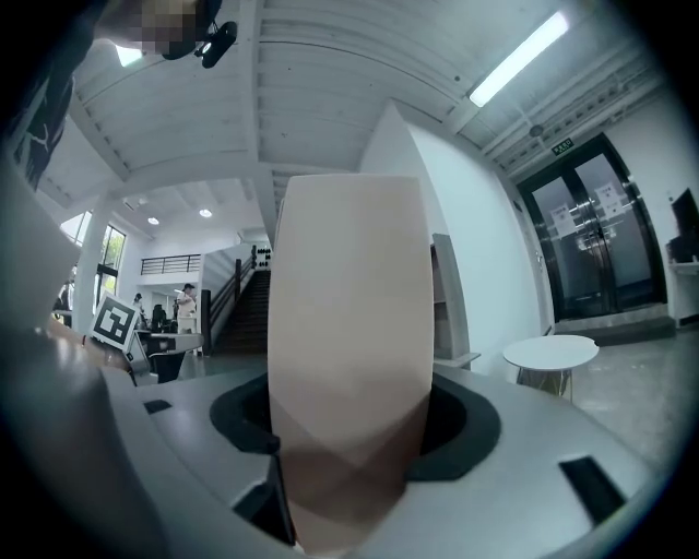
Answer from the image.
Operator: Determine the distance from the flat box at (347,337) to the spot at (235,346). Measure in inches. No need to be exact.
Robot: About 150 in.
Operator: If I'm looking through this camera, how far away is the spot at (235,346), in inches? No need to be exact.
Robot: The spot at (235,346) sits about 109 in away.
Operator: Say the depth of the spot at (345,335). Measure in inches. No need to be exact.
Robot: About 3 in.
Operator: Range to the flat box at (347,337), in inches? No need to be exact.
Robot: Somewhere near 3 in.
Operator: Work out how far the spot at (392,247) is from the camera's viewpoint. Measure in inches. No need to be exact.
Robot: The depth is 3 in.
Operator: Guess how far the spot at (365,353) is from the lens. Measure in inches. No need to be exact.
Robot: About 3 in.
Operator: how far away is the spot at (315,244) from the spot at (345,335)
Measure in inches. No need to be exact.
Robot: They're about 2 in apart.
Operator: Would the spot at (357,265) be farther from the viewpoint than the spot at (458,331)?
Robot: no
